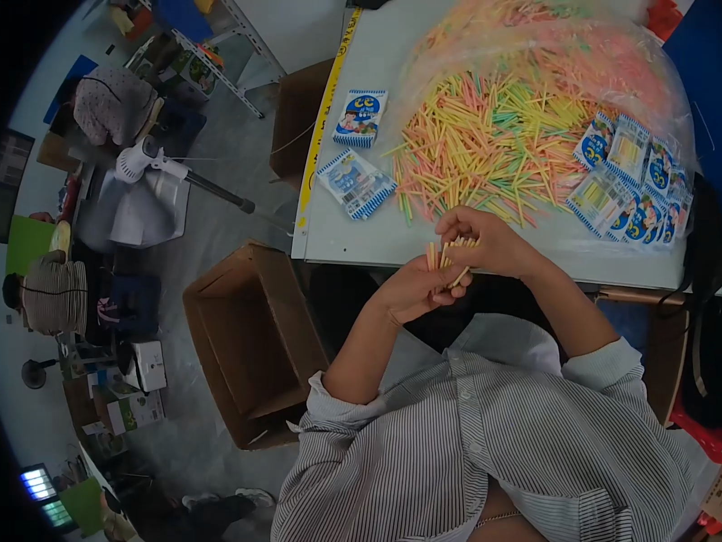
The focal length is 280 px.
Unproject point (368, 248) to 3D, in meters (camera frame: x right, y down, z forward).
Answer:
(0.010, -0.032, 0.396)

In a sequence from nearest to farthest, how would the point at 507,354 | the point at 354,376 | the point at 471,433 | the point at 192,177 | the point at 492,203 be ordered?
the point at 471,433
the point at 354,376
the point at 492,203
the point at 507,354
the point at 192,177

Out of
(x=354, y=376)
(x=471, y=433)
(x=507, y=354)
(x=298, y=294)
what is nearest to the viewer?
(x=471, y=433)

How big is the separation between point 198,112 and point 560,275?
205.4 cm

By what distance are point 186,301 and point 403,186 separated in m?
0.71

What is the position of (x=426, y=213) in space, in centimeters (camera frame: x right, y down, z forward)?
(9.0, -8.1, 37.3)

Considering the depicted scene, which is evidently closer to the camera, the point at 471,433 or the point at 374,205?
the point at 471,433

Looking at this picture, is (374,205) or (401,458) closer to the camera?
(401,458)

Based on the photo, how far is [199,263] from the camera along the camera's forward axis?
132.6cm

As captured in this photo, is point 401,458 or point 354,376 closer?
point 401,458

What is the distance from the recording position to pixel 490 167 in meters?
0.34

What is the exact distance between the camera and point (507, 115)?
33.6 cm

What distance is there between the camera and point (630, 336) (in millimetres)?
454

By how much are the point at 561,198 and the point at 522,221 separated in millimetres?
82

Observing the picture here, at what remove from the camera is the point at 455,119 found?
356 mm

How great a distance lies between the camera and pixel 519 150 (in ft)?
1.09

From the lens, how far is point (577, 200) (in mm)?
313

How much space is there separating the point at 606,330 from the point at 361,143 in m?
0.42

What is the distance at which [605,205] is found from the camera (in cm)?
28.7

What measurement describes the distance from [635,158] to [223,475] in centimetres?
214.8

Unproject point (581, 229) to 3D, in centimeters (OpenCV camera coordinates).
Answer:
(32.7, -6.7, 31.6)

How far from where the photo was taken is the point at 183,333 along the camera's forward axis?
132.2 centimetres

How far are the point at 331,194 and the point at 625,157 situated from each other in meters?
0.48
